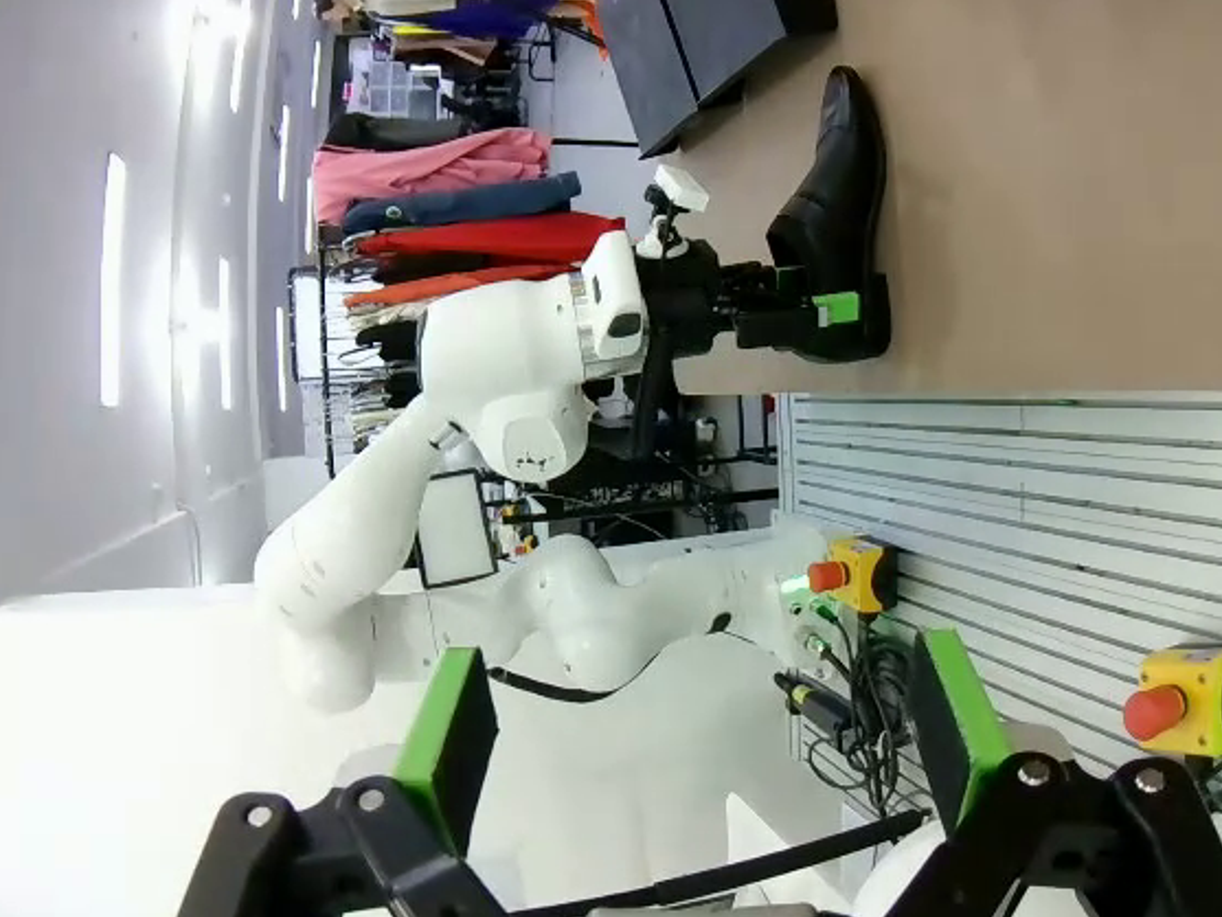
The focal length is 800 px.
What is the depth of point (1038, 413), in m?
0.709
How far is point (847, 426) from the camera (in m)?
1.038
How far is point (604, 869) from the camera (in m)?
2.059
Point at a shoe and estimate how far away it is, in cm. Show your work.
Pixel: (826, 227)
Edge pixels: (776, 216), (877, 214)
Span in the image = √((877 − 776)² + (216 − 214)²) = 101 px
Physical span ≈ 9.1 cm
Distance = focal length × physical span / span in the image = 800 × 9.1 / 101 = 72.1 cm
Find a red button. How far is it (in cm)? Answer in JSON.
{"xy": [1157, 709], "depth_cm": 48.1}
